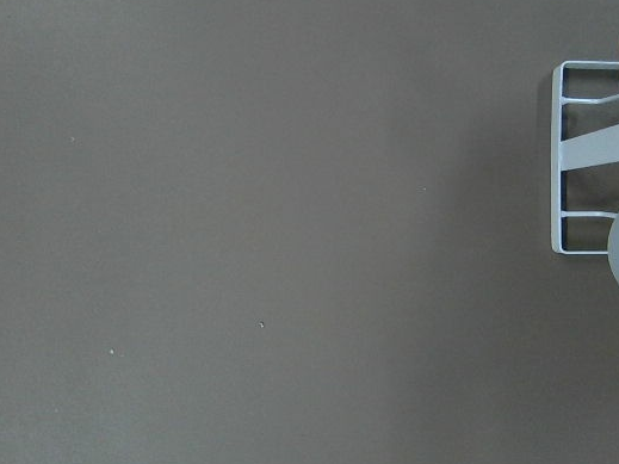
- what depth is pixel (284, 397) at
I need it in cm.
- 39.9 cm
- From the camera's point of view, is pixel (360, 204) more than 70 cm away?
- no
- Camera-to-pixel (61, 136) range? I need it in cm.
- 40.1 cm
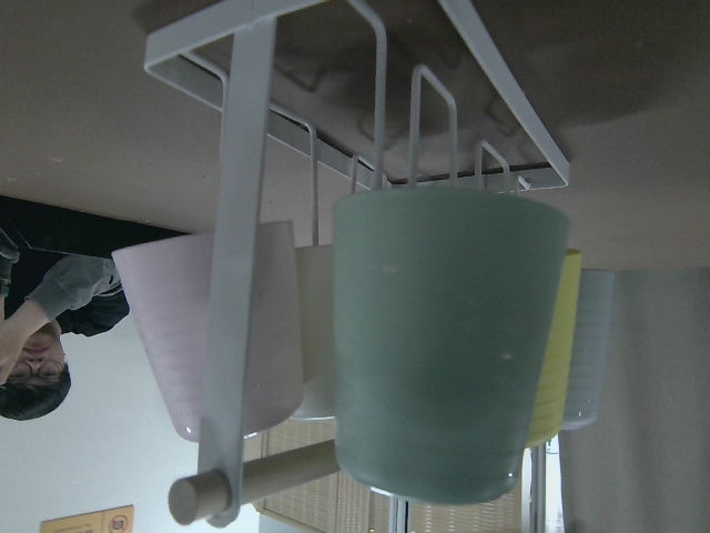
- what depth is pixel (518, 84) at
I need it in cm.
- 23.5 cm
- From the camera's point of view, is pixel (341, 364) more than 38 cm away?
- no
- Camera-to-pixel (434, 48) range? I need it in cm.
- 21.1 cm
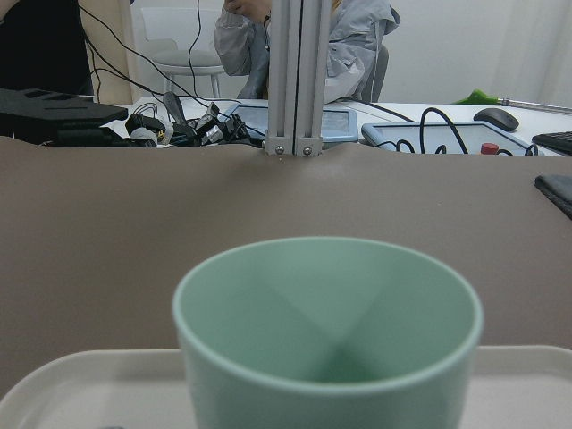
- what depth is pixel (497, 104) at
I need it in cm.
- 124.9 cm
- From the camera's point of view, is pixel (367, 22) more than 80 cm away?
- yes
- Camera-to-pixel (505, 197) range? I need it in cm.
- 43.0 cm
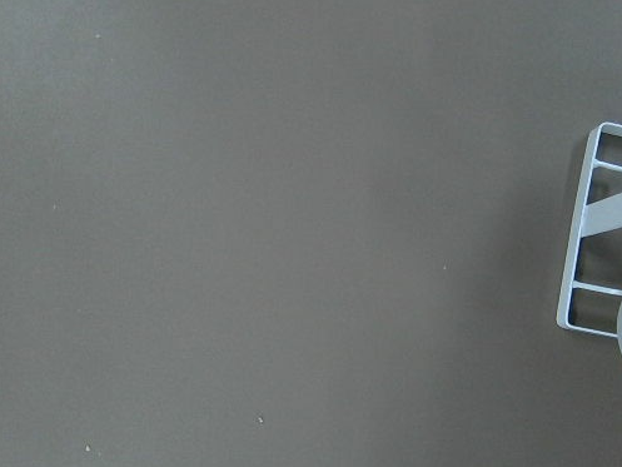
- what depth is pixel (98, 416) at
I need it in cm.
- 35.8 cm
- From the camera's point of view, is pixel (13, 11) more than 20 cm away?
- yes
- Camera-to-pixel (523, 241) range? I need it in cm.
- 36.9 cm
